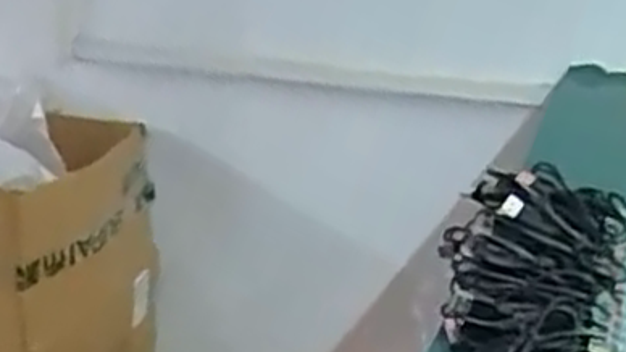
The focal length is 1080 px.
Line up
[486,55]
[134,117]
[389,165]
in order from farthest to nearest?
1. [134,117]
2. [389,165]
3. [486,55]

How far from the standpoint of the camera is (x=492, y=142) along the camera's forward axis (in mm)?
1325

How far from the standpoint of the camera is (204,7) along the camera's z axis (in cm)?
145.1

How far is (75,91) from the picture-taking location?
5.398 ft

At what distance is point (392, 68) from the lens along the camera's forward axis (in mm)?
1329

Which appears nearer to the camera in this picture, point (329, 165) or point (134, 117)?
point (329, 165)

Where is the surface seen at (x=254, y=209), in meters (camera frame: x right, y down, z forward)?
(-0.087, 0.049, 1.583)

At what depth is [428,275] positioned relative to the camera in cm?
141.0

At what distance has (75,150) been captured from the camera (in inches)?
59.39

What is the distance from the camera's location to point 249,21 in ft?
4.626

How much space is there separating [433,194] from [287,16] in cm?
28.4

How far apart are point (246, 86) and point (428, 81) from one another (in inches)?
10.95

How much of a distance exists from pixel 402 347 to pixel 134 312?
0.398 m

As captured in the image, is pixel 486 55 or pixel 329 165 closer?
pixel 486 55

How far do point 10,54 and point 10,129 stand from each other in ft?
0.796

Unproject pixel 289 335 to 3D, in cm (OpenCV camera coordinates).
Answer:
(-3.6, 24.2, 163.9)

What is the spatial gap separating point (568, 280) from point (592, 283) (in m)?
0.015

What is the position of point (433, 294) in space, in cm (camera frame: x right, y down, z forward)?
(15.3, 15.3, 140.0)

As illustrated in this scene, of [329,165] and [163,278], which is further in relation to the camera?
[163,278]

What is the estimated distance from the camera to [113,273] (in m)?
1.505

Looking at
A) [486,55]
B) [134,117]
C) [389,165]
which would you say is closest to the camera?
[486,55]

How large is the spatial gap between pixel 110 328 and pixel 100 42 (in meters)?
0.430

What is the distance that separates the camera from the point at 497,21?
45.00 inches
